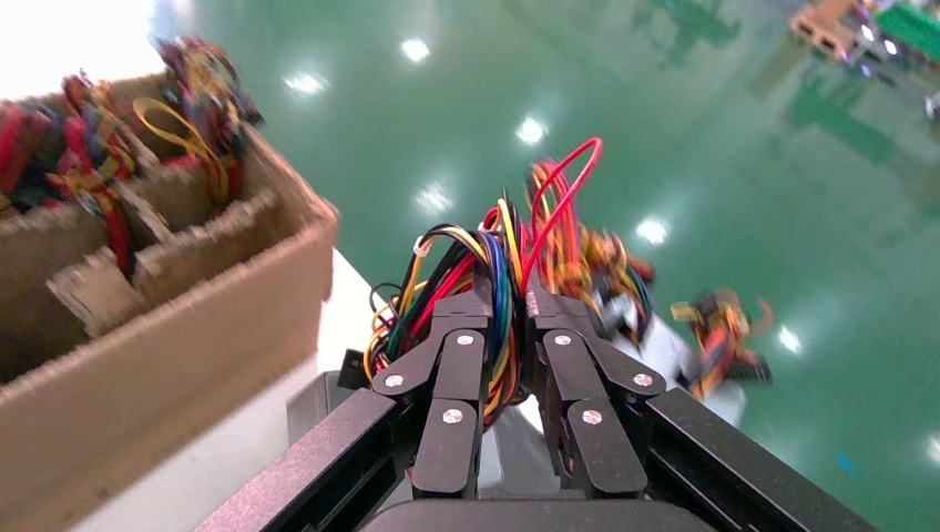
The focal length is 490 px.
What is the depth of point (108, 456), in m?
0.436
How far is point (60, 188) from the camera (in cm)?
41.3
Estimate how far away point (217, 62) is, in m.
0.510
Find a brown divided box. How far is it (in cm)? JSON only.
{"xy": [135, 381], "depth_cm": 38.5}
